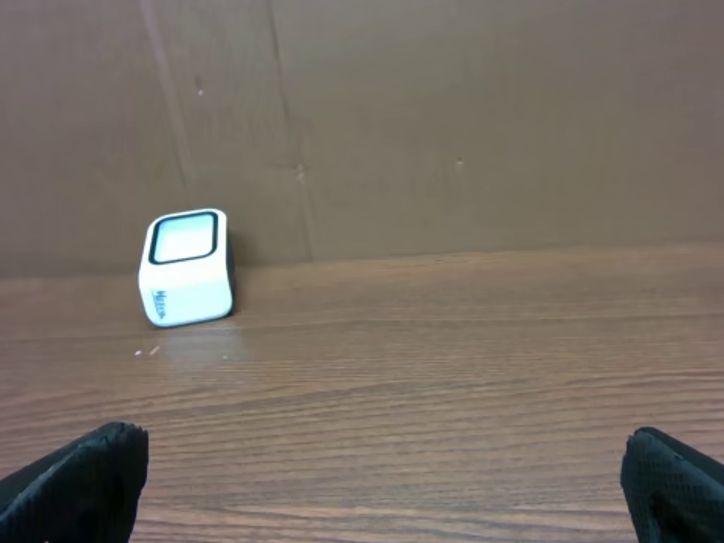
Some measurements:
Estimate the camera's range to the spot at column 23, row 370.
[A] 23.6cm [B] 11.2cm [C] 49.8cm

C

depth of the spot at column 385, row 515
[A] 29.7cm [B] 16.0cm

A

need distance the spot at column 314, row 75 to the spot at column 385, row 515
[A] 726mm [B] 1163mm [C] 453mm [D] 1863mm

C

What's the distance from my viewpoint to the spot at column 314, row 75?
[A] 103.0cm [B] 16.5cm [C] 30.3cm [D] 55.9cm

D

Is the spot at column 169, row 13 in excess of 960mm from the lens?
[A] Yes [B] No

B

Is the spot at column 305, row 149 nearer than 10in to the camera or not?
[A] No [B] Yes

A

